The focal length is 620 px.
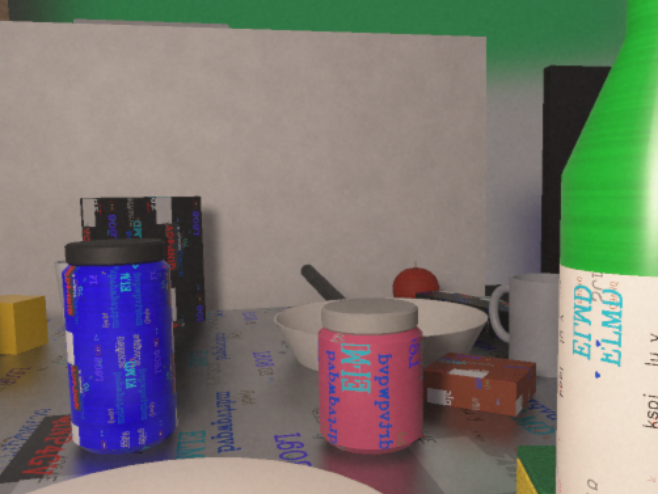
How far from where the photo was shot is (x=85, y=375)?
43.0cm

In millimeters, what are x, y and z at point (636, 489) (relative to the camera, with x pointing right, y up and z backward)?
(109, -86, -215)

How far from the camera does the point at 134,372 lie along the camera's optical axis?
1.419 feet

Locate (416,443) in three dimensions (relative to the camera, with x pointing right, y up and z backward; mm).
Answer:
(63, -143, -444)

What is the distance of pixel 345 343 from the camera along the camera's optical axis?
42.0cm

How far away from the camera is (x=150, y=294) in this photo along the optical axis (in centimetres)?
43.8

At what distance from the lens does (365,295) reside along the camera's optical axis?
1.088 metres

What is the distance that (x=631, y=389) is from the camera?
21.4cm

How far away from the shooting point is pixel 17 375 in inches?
25.48

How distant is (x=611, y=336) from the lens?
0.715 ft

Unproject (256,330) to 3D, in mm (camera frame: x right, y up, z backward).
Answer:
(-99, -115, -840)

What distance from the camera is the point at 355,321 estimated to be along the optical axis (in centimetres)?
41.9
